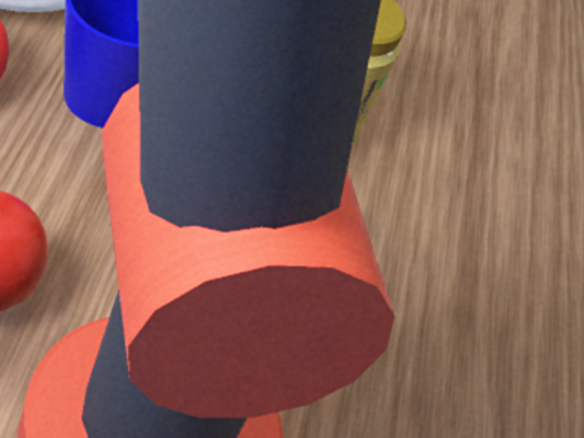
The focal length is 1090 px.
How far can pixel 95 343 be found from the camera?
581mm

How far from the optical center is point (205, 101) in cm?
35.1

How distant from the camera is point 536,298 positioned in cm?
76.4

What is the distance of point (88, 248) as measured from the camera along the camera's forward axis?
66.7cm

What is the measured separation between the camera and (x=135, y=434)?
1.660 feet

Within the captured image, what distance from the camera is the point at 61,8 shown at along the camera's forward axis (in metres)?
0.780

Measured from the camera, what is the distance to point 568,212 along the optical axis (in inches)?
32.95

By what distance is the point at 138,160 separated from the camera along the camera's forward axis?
436 millimetres

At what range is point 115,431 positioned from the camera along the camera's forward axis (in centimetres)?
51.6
